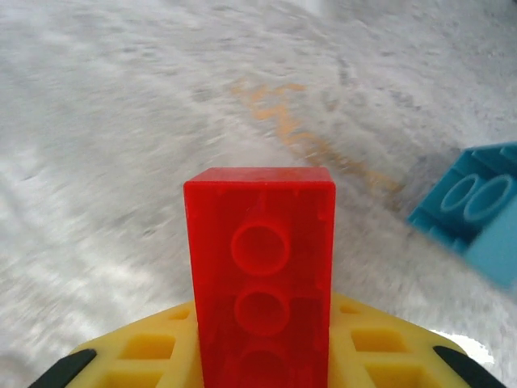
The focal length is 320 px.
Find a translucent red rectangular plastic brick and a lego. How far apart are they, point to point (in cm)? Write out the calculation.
Translucent red rectangular plastic brick: pixel (261, 222), depth ≈ 5.8 cm
Lego: pixel (467, 212), depth ≈ 7.4 cm
Gap in the image plane ≈ 4.9 cm
Depth gap = 7.4 - 5.8 = 1.6 cm
Distance = √(gap in the image plane² + depth gap²) = √(4.9² + 1.6²) = 5.2 cm
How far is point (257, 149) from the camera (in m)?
0.117
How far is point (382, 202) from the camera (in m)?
0.110
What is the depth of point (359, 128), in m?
0.109
